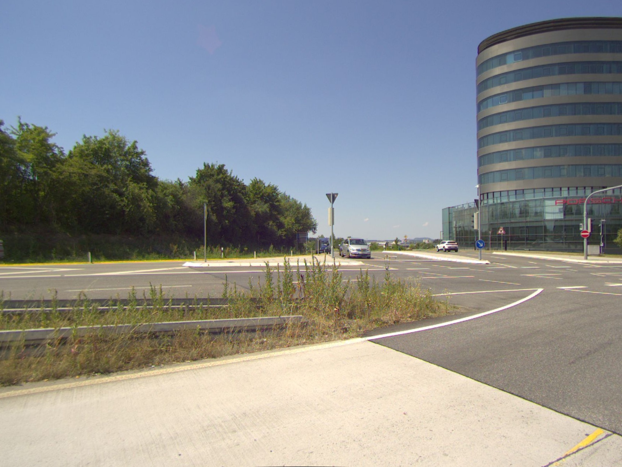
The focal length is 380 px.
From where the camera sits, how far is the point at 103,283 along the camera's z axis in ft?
34.2

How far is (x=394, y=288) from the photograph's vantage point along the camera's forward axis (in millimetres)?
8491

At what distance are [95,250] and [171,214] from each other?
12684 millimetres

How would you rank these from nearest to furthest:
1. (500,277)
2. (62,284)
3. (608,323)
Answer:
(608,323), (62,284), (500,277)

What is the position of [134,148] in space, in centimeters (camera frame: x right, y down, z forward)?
(-1598, -742, 3432)

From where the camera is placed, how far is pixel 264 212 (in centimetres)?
5405

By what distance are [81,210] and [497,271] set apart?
2964 centimetres

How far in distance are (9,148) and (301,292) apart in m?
25.9

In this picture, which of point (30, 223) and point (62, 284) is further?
point (30, 223)

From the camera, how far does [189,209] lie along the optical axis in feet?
131

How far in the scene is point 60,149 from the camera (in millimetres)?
27085

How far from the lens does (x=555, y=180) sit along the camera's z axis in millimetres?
69308

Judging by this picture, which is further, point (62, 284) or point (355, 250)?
point (355, 250)

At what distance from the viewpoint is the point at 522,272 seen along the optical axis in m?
17.4

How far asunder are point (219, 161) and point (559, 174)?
5963 centimetres

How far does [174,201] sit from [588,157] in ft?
232

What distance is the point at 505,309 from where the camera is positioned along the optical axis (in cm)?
837

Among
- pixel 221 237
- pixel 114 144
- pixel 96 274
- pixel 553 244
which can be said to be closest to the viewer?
pixel 96 274

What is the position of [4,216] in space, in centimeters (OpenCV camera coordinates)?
(-2115, -109, 2599)

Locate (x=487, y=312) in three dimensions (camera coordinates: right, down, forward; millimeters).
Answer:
(3610, 1552, 7920)

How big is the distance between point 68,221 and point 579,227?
40.9 meters

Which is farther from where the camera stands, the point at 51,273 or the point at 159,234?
the point at 159,234

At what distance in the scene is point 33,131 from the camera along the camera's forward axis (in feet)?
88.4
